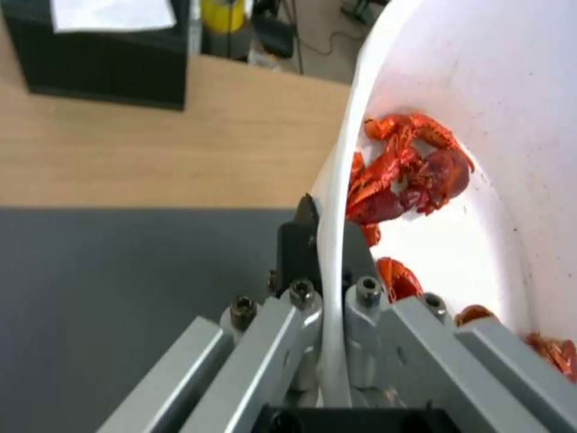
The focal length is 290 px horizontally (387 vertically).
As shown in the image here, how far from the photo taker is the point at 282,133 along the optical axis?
0.546m

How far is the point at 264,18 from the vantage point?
76.74 inches

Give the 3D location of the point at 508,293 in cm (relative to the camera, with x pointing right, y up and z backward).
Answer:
(16.4, -4.3, -21.5)

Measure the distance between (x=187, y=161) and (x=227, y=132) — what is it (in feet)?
0.282

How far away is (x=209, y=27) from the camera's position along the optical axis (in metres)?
0.776

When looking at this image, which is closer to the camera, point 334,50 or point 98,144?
point 98,144

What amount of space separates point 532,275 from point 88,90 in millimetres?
529

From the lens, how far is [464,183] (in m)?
0.203

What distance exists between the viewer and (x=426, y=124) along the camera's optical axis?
8.06 inches

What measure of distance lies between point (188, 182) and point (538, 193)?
398mm

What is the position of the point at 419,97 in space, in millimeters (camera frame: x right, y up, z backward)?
(89, 61, -197)

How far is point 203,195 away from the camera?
433mm

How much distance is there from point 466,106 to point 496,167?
4.5cm

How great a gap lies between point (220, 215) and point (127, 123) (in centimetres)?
18.1

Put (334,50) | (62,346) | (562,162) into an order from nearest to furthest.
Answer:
(562,162)
(62,346)
(334,50)

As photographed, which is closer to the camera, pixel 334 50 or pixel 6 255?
pixel 6 255

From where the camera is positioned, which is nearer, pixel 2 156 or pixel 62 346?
pixel 62 346

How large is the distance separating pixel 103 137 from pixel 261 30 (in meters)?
1.660

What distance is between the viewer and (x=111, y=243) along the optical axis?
0.357 m

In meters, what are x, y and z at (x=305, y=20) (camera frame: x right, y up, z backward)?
(0.143, 1.217, -2.399)

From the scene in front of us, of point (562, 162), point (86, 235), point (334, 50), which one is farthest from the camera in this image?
point (334, 50)

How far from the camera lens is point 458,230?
8.62 inches

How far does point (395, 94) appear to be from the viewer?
189mm
